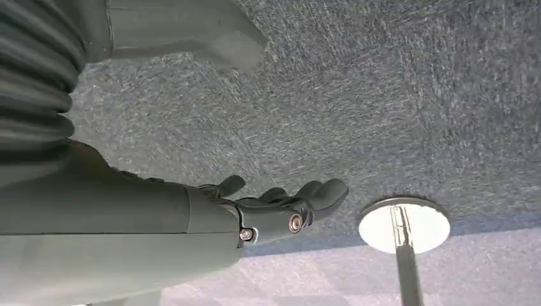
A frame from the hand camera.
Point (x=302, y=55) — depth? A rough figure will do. Roughly 66 cm from the viewpoint.
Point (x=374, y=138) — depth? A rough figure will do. Roughly 77 cm from the viewpoint.
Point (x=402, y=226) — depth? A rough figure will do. Roughly 92 cm from the viewpoint.
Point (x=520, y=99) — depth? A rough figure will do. Roughly 64 cm from the viewpoint.
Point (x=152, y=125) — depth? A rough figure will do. Roughly 89 cm from the viewpoint.
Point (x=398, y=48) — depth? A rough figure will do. Roughly 61 cm from the viewpoint.
